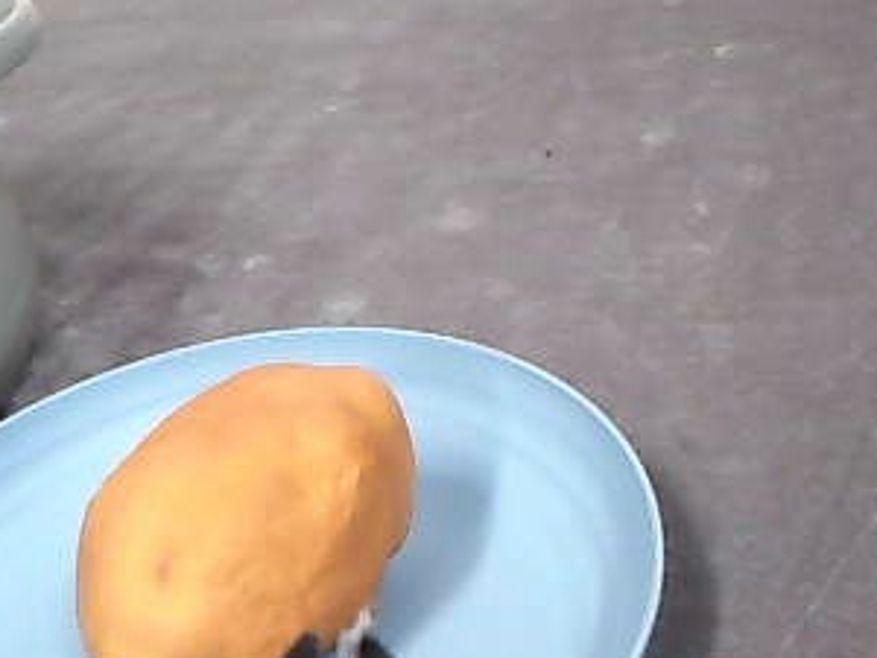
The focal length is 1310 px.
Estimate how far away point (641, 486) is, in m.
0.297
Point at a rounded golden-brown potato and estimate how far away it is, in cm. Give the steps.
Pixel: (244, 533)
Opposite edges: (89, 645), (402, 415)
Apparent size = √((402 - 89)² + (645 - 415)²) = 388 px
Actual size ≈ 8.6 cm
Distance from the camera = focal length × actual size / apparent size = 1310 × 8.6 / 388 = 29.0 cm
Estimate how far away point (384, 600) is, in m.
0.311
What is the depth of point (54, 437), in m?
0.372
